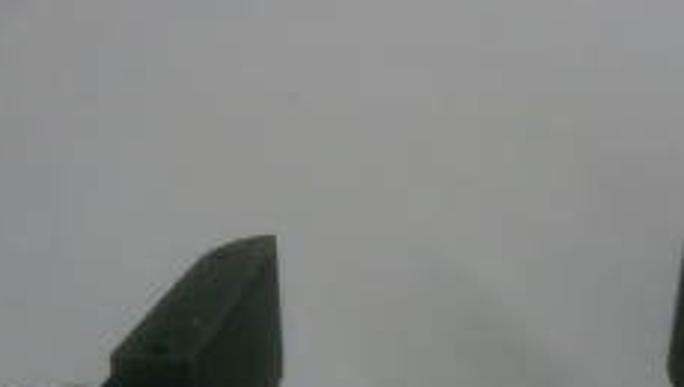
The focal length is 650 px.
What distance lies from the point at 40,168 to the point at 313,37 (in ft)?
0.387

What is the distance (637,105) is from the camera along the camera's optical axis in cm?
22.9

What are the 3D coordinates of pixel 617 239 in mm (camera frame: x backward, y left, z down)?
(-199, -89, 15)

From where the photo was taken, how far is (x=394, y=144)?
23.8 centimetres

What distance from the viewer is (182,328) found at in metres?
0.075

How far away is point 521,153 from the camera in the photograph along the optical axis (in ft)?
0.740

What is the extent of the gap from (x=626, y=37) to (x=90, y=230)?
0.703 ft

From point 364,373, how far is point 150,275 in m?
0.082

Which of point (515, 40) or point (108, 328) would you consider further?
point (515, 40)

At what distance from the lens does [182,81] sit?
27.5 centimetres

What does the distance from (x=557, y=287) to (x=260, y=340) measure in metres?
0.129

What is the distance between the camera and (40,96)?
28.4 cm

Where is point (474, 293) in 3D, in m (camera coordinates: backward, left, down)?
(-0.198, -0.042, 0.031)

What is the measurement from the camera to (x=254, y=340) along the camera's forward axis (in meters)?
0.089

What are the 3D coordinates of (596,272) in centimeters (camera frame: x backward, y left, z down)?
(-19.4, -8.0, 2.5)

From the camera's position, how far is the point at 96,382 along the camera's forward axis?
0.204 m

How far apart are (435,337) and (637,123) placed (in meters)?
0.109

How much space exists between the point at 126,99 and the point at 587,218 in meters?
0.186

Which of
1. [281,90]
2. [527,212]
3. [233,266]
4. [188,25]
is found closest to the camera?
[233,266]

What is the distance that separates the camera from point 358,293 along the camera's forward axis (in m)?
0.206

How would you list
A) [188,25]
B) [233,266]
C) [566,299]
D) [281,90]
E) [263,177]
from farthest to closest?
[188,25] > [281,90] > [263,177] > [566,299] > [233,266]

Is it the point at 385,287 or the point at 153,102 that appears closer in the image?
the point at 385,287
